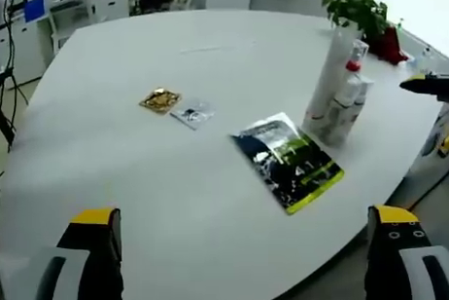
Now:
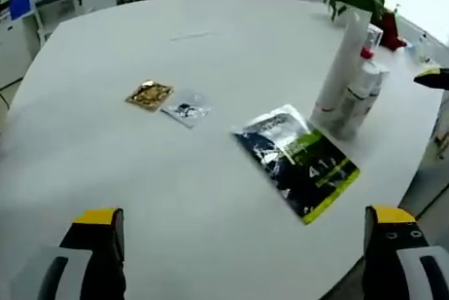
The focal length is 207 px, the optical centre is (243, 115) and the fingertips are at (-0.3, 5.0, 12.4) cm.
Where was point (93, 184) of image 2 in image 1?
[105, 174]
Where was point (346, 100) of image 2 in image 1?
[332, 109]
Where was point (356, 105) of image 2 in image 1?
[340, 113]
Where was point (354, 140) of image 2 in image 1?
[342, 146]
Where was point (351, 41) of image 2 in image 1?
[336, 55]
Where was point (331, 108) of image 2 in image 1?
[320, 116]
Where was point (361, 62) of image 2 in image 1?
[347, 74]
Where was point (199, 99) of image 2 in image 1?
[203, 106]
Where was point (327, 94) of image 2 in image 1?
[315, 104]
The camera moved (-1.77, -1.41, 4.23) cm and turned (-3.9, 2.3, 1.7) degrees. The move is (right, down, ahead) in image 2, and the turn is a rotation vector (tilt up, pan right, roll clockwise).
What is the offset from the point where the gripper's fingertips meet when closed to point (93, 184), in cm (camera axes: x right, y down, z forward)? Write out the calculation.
Match in image 1: (105, 174)
Lens distortion: too large to triangulate
Depth by eye ≈ 18.7 cm
Right of the camera ≈ -17.8 cm
Down from the camera ≈ 8.2 cm
Offset = (right, down, depth) − fingertips = (-17.8, 8.2, 18.7) − (-0.3, 5.0, 12.4) = (-17.5, 3.2, 6.3) cm
If I closed now, would that point be between the fingertips? no
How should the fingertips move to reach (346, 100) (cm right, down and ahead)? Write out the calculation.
Match in image 1: (332, 109)
Lens distortion: too large to triangulate
Depth by eye ≈ 26.3 cm
Right of the camera ≈ 14.4 cm
Down from the camera ≈ -2.1 cm
Offset = (right, down, depth) − fingertips = (14.4, -2.1, 26.3) − (-0.3, 5.0, 12.4) = (14.7, -7.1, 13.9) cm
If I closed now, would that point be between the fingertips? no
